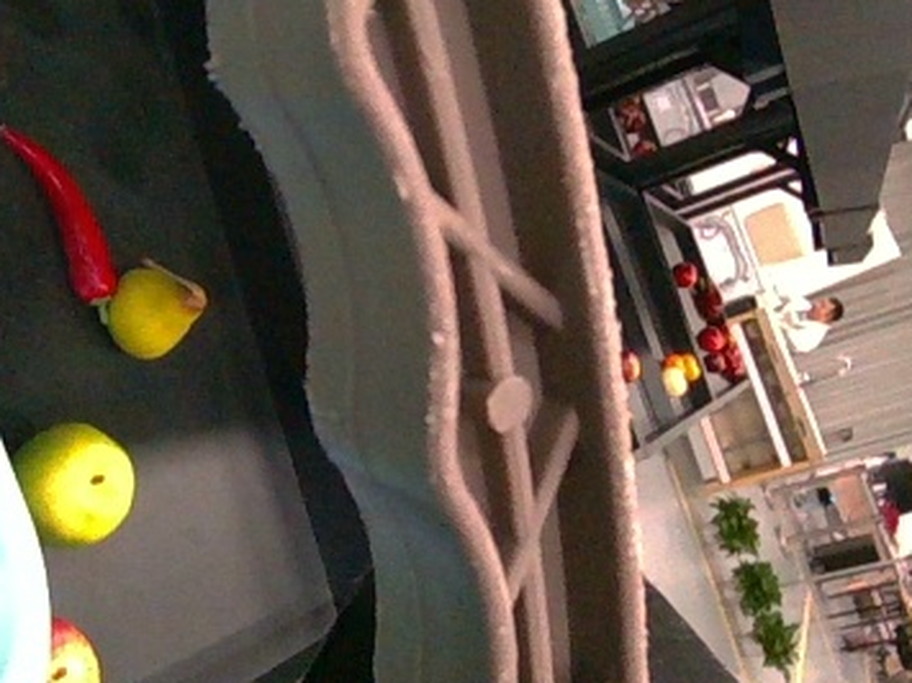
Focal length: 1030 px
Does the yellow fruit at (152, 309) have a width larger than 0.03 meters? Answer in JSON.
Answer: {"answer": true}
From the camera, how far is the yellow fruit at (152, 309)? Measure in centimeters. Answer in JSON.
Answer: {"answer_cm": 78.3}
